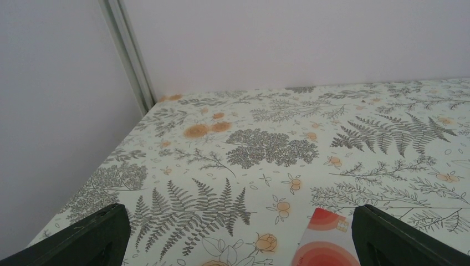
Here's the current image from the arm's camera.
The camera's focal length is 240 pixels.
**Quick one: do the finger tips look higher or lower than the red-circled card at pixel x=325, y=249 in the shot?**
Higher.

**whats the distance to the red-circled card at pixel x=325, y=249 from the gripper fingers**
14.5 centimeters.

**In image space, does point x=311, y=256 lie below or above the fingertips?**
Below.

